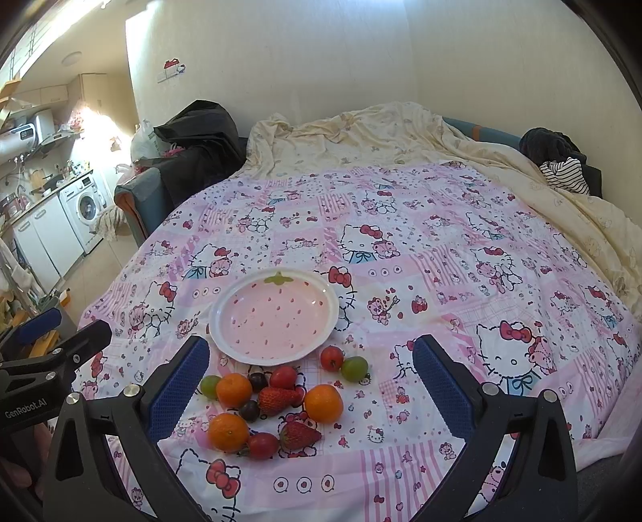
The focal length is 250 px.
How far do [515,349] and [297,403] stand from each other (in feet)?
0.962

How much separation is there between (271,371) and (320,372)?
0.064 metres

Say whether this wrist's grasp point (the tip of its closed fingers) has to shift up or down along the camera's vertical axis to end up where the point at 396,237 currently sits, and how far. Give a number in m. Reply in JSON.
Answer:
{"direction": "up", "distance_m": 0.097}

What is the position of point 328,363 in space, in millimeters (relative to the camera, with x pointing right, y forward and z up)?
(20, 280, -116)

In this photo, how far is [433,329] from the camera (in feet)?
1.000

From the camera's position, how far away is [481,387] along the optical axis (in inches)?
2.48

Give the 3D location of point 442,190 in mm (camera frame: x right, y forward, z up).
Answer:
(402, 657, 234)

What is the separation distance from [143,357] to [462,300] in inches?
19.66

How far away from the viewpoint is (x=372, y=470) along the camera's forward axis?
6.66 inches

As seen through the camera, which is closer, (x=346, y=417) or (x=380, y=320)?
(x=346, y=417)

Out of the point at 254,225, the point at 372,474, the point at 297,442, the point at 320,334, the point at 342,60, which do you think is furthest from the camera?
the point at 342,60

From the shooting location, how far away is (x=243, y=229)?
589 mm

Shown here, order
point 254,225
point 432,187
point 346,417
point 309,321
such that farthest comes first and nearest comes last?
point 432,187 → point 254,225 → point 309,321 → point 346,417

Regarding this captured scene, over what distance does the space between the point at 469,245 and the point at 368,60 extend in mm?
1573

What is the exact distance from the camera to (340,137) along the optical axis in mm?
1294

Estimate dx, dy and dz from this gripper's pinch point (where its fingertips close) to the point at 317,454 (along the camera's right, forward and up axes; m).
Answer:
(0.006, 0.068, -0.152)

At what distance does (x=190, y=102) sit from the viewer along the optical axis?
4.160 feet

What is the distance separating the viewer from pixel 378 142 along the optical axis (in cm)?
120.1

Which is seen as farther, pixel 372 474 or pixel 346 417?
pixel 346 417

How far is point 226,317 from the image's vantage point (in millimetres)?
379

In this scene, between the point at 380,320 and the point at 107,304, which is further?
the point at 107,304

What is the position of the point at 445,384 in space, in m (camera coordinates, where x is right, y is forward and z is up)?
(0.051, 0.076, -0.044)

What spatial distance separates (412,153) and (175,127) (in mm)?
1239

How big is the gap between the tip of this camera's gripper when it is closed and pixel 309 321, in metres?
0.248

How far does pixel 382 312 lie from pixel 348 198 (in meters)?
0.384

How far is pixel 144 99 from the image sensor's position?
3.836 feet

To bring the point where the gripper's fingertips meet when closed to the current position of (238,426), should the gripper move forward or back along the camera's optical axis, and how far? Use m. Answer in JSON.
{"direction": "forward", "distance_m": 0.074}
